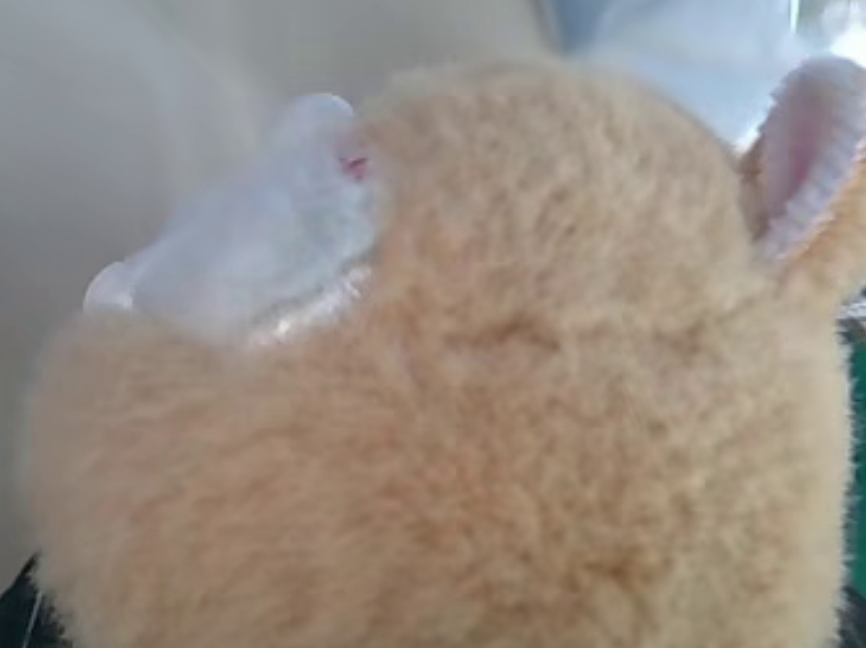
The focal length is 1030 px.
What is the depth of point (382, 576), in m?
0.058
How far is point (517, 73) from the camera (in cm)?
7.2
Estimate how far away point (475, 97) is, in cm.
7.0
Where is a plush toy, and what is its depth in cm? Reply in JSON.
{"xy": [501, 620], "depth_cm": 5.7}
